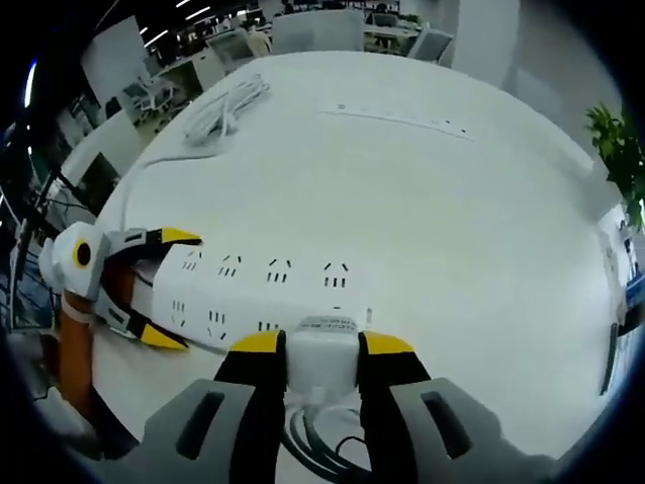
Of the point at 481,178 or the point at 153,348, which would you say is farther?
the point at 481,178

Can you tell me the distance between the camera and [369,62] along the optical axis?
53.3cm

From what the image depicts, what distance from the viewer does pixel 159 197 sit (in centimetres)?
27.2

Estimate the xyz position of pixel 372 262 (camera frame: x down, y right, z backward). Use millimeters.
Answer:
(20, 48, -201)

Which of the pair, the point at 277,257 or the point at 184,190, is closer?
the point at 277,257

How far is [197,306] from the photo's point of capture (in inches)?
6.40

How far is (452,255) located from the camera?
19.8 centimetres

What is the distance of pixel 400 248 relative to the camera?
0.676 ft

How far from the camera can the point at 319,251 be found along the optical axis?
0.21m

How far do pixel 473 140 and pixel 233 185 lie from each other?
0.43 metres

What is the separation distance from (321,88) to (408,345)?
514 mm

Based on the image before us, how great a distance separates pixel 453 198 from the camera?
0.23 meters

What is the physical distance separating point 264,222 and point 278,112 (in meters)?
0.26

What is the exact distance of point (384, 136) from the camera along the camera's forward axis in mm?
295

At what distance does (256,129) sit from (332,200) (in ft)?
0.72

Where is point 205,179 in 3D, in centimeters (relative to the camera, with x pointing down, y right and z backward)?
(-9.3, -17.4, -27.6)

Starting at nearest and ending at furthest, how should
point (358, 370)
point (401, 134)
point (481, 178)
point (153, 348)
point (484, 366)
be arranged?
1. point (358, 370)
2. point (484, 366)
3. point (153, 348)
4. point (481, 178)
5. point (401, 134)

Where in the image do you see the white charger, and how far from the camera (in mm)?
[323, 348], 94 mm
